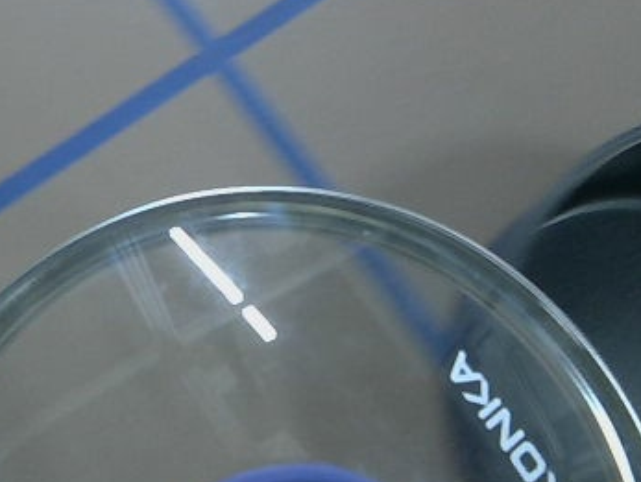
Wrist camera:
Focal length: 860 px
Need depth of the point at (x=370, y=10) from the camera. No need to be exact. It's about 36 cm away.
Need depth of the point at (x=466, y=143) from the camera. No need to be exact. It's about 35 cm away.
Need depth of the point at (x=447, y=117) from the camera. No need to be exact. It's about 35 cm away.
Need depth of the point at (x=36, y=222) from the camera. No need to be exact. It's about 33 cm away.
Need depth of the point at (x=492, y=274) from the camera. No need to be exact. It's about 24 cm away.
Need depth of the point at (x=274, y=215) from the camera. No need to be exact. It's about 25 cm away.
